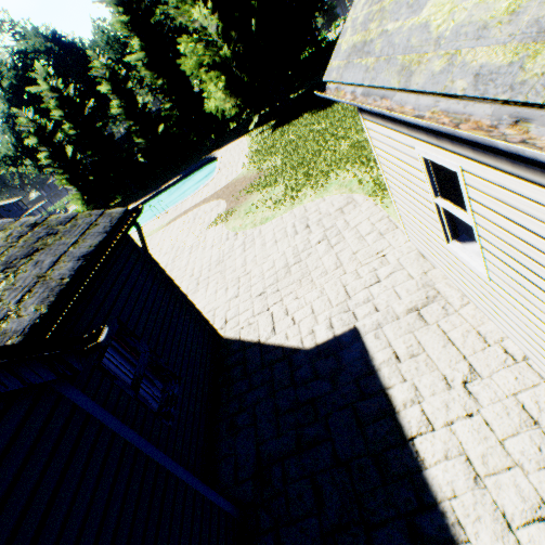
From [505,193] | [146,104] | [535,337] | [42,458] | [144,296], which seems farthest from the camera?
[146,104]

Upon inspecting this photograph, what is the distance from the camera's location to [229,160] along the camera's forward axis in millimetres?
25310

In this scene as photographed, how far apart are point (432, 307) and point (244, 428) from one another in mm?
3698

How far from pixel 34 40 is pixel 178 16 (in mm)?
34410

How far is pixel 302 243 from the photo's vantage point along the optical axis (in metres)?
9.70

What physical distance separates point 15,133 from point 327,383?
186ft

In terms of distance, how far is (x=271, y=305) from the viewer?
812 centimetres

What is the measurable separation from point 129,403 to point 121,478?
1497 millimetres

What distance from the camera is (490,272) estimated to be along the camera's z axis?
4.10 m

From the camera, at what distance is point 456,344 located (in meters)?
4.91

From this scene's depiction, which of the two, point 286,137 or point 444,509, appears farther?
point 286,137

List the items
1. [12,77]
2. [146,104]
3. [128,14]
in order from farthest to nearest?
[12,77], [146,104], [128,14]

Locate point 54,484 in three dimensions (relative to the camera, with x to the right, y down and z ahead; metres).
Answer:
(-1.69, 1.65, 2.64)

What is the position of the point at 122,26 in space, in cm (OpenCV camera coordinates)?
(-1352, -2221, 3230)

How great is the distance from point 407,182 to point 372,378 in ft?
10.1

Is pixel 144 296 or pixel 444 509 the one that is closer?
pixel 444 509

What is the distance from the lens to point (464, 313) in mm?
5238

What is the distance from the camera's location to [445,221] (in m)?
4.83

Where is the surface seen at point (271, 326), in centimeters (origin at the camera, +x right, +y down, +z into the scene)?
(-2, 119, 747)

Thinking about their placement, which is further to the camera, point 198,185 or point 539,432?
point 198,185

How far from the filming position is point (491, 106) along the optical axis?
7.53 ft

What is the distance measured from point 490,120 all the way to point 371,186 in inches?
313

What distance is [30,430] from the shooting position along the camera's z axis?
2.68 m
